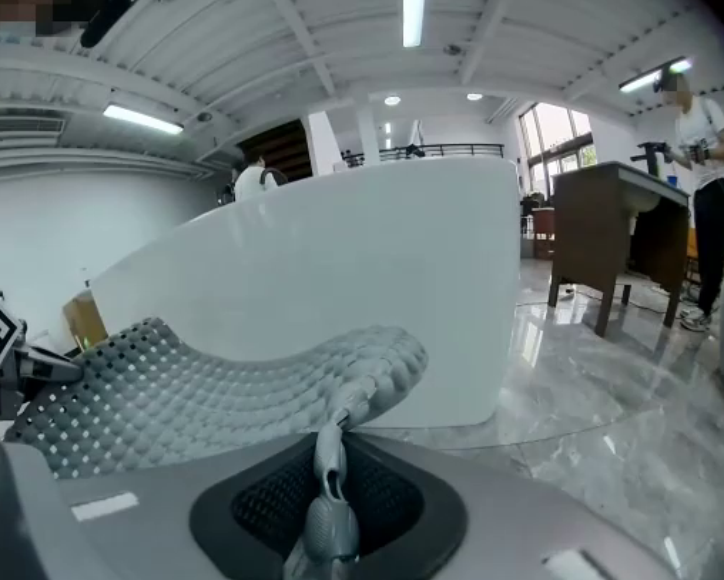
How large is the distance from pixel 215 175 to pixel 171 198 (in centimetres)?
113.5

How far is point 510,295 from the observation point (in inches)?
14.05

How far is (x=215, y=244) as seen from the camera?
1.249 ft

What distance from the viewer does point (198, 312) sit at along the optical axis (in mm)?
426

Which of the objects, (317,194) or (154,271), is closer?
(317,194)

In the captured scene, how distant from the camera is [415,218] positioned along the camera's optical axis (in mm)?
341

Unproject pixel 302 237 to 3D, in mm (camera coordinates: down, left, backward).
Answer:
(-93, 100, -364)

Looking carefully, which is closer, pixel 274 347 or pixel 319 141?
pixel 274 347

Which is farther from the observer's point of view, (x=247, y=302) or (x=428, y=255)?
(x=247, y=302)

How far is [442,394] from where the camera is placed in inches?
16.24

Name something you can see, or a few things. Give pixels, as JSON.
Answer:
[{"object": "mat", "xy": [207, 381]}]

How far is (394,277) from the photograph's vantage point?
1.205ft

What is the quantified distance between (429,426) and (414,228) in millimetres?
428

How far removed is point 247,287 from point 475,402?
21.33 inches

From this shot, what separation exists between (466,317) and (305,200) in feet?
1.122

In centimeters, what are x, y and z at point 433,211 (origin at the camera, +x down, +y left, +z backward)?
(-12.5, -11.4, -33.6)

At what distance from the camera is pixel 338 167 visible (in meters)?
4.292

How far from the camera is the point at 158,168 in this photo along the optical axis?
256.9cm
